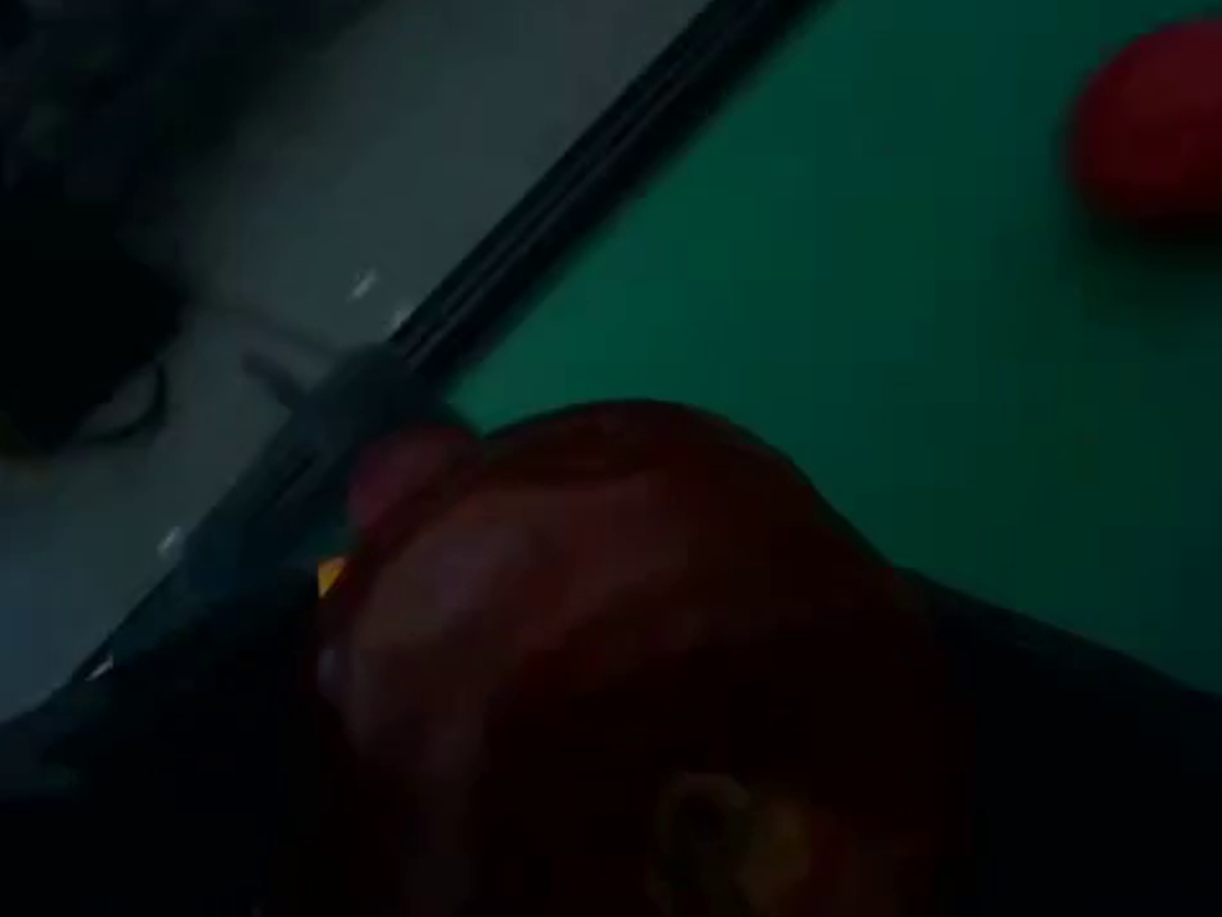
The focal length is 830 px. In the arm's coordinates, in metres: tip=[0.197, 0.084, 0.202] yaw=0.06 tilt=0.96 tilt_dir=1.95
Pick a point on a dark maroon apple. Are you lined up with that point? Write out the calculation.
Dark maroon apple: pixel (627, 661)
Spot straight below the gripper: (606, 607)
Error right in the image ≈ 0.012 m
Error up in the image ≈ -0.017 m
Image right, in the arm's axes = (cos(yaw), sin(yaw)) = (cos(0.06), sin(0.06)) = (0.998, 0.060)
Image up, in the arm's axes = (-sin(yaw), cos(yaw)) = (-0.060, 0.998)
Move = error right × image right + error up × image up = 0.012 × (0.998, 0.060) + (-0.017) × (-0.060, 0.998) = (0.013, -0.016) m
New position = tip + move = (0.197, 0.084) + (0.013, -0.016) = (0.210, 0.068) m
Distance to move = √(0.013² + (-0.016)²) = 0.021 m
Lined up (within 0.02 m)? 0.021 ≥ 0.02, so no
